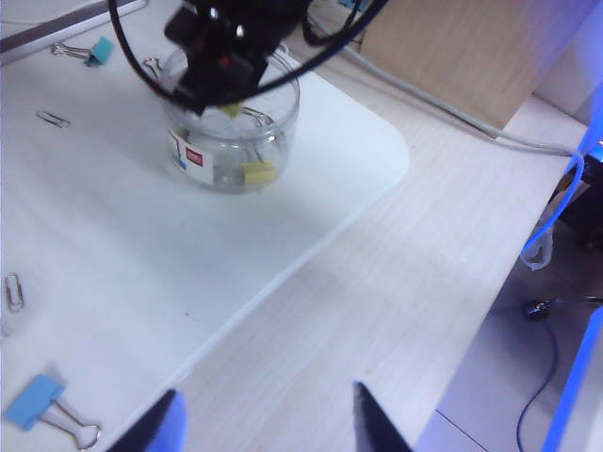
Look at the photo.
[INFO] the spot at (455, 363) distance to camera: 13.9 inches
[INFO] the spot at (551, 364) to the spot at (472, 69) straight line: 40.9 inches
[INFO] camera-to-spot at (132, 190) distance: 12.6 inches
